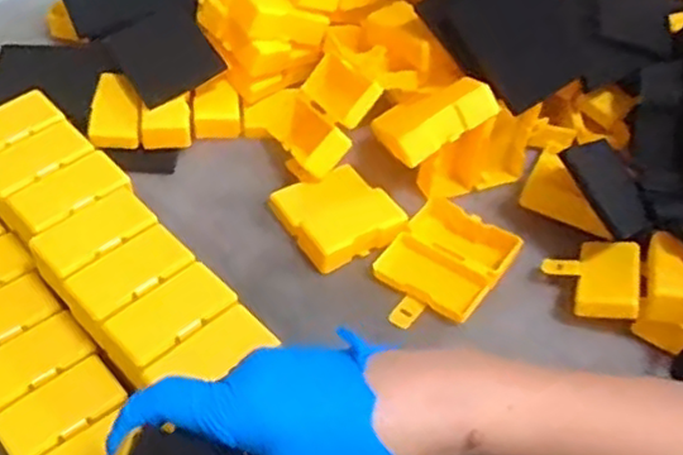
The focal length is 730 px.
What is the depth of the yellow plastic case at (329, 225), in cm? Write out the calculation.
Opposite edges: (292, 183), (351, 262)
Actual size ≈ 8.0 cm
Size in the image = sqrt((351 - 292)^2 + (262 - 183)^2) = 99 px
Depth = focal length * actual size / size in the image = 730 * 8.0 / 99 = 59.0 cm
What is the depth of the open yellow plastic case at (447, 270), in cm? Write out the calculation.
Opposite edges: (479, 218), (394, 324)
Actual size ≈ 10.7 cm
Size in the image = sqrt((479 - 394)^2 + (324 - 218)^2) = 136 px
Depth = focal length * actual size / size in the image = 730 * 10.7 / 136 = 57.4 cm
